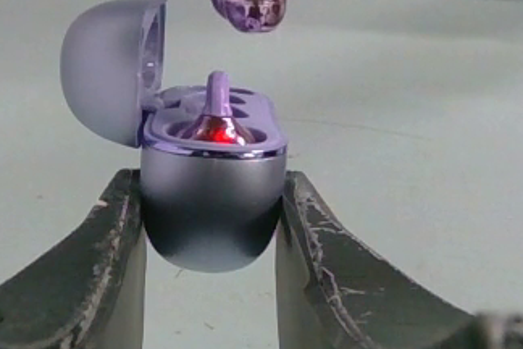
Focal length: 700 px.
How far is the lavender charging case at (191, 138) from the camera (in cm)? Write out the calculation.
Physical size: about 5.4 cm
Edges: (108, 1), (260, 253)
Apparent size = sqrt((260 - 108)^2 + (253 - 1)^2) = 294 px
Depth = focal length * physical size / apparent size = 700 * 5.4 / 294 = 12.9 cm
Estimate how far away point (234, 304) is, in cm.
40.8
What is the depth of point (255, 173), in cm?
12.2
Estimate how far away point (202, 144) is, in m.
0.120
